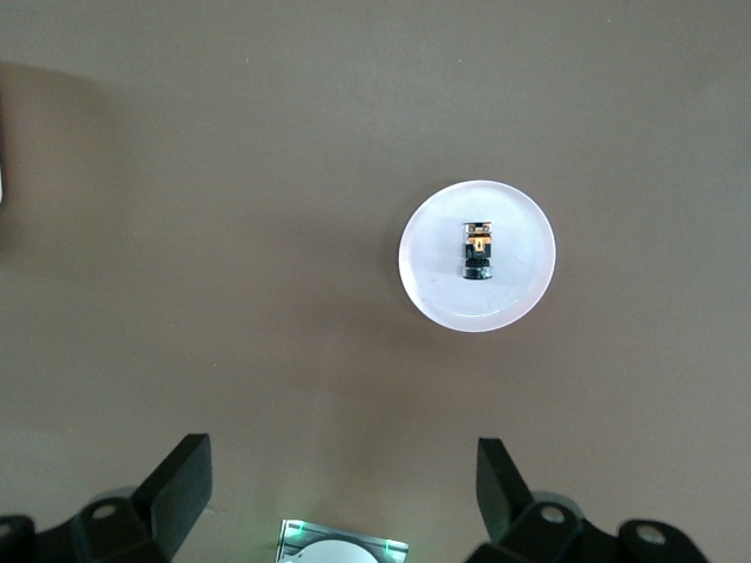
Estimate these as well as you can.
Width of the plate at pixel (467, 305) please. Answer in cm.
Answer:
approx. 18.7 centimeters
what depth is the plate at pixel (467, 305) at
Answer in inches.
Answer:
approx. 22.6 inches
